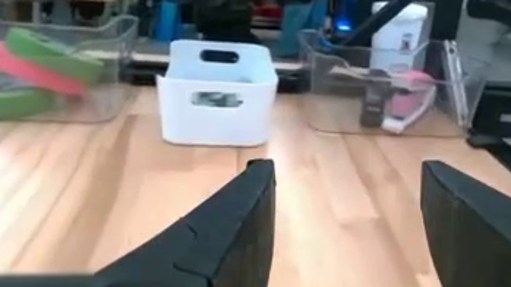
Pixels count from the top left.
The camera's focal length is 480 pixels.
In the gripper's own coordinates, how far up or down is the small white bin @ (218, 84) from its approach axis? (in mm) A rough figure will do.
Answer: 105 down
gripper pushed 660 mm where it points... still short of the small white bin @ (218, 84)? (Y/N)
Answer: N
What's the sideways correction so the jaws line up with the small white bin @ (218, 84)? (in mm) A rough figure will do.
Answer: 111 to the left
